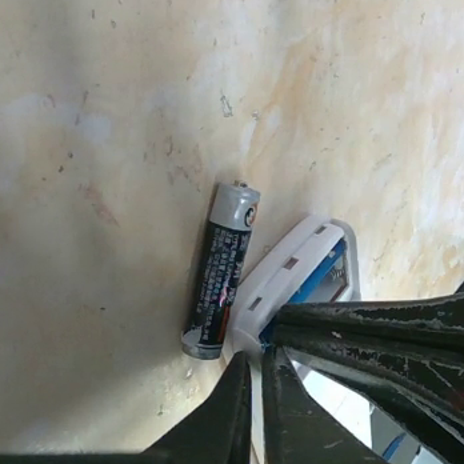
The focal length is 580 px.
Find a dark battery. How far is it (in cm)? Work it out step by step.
Location: (236, 199)
Endpoints: (196, 356), (239, 184)
Span in pixels = √((239 - 196)² + (356 - 184)²) = 177 px
Actual span ≈ 4.2 cm
Depth = focal length × actual span / span in pixels = 580 × 4.2 / 177 = 13.8 cm
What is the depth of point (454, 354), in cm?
11.8
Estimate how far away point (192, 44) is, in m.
0.113
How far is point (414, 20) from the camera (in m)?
0.193
